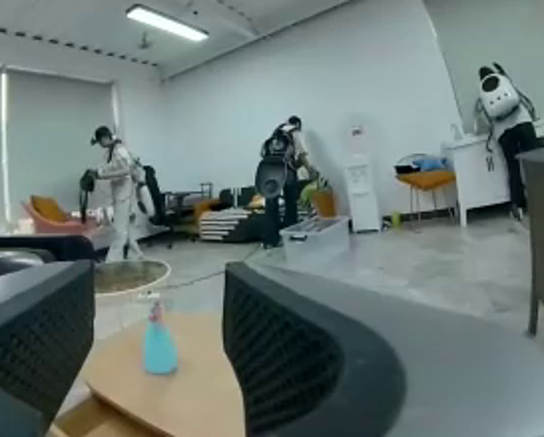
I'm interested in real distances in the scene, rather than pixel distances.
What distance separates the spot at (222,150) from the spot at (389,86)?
Around 7.8 feet
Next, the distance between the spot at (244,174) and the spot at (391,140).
Around 6.4 feet
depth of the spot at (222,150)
Around 14.3 feet
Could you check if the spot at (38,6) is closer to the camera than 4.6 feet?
No
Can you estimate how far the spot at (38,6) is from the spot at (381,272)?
Around 12.9 feet
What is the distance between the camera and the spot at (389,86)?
Around 10.9 feet
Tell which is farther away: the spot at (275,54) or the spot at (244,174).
The spot at (244,174)
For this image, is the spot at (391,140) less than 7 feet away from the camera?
No
